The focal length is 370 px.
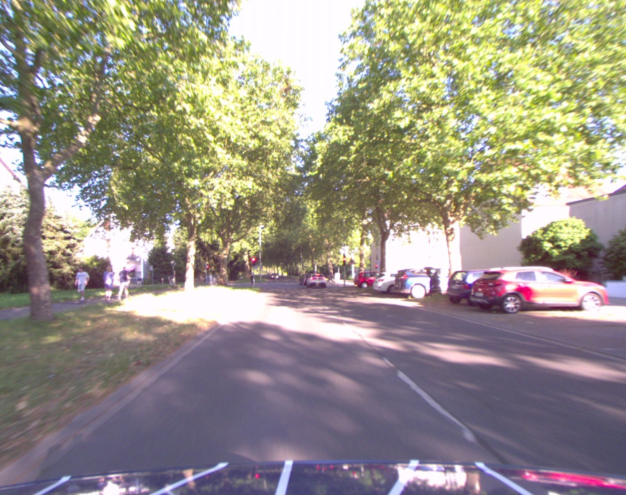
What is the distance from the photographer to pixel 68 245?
3393 cm

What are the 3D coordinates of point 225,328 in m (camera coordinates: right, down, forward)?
(-2.73, 2.51, 11.15)

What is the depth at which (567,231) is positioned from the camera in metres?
23.3

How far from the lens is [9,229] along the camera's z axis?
27.1 metres

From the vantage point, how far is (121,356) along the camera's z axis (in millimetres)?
6670

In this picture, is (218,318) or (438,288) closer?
(218,318)

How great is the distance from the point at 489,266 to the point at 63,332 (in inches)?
1481

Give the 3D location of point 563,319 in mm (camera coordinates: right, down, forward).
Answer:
(7337, 2184, 11346)

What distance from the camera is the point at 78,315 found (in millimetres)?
11967

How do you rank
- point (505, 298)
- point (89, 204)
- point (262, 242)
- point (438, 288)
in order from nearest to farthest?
point (505, 298) < point (438, 288) < point (89, 204) < point (262, 242)

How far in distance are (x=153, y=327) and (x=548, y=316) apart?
12.4 m

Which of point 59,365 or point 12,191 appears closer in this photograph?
point 59,365

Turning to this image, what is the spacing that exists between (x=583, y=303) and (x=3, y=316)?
1938cm

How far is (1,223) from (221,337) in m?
27.3

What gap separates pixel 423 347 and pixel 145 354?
18.9 ft

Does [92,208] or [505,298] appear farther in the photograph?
[92,208]

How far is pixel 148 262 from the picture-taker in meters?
59.9

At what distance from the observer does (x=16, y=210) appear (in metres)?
28.9

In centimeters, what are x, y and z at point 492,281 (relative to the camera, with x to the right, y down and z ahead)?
(592, 120, 1273)

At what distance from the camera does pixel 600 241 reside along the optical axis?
2655 centimetres

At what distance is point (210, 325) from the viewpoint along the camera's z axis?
10951 mm

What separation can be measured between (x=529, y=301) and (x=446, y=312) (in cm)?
284

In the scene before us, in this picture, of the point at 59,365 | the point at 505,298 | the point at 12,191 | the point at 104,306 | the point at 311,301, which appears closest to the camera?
the point at 59,365
